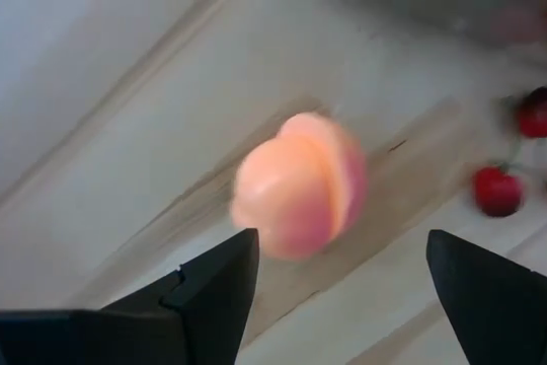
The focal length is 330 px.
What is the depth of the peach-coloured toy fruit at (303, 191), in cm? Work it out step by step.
Physical size ≈ 4.6 cm
Edge pixels: (263, 144), (340, 233)
Apparent size = √((340 − 263)² + (233 − 144)²) = 118 px
Depth = focal length × physical size / apparent size = 330 × 4.6 / 118 = 12.9 cm
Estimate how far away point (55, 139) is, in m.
0.155
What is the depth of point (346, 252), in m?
0.171
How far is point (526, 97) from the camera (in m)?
0.149
